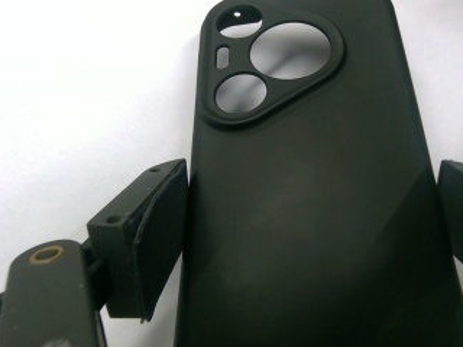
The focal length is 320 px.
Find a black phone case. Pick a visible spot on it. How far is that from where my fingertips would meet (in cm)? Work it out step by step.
Where the fingertips would meet: at (307, 179), depth ≈ 11.2 cm
Black phone case: at (319, 268), depth ≈ 8.0 cm
Forward = object depth - fingertip depth = 8.0 - 11.2 = -3.2 cm
Right of the fingertips ≈ 0.0 cm
Down from the fingertips ≈ 2.2 cm
Total distance = √(forward² + right² + down²) = √((-3.2)² + 0.0² + 2.2²) = 3.9 cm
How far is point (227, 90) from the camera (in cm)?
10.3
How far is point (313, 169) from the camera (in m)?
0.089
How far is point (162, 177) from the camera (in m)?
0.078
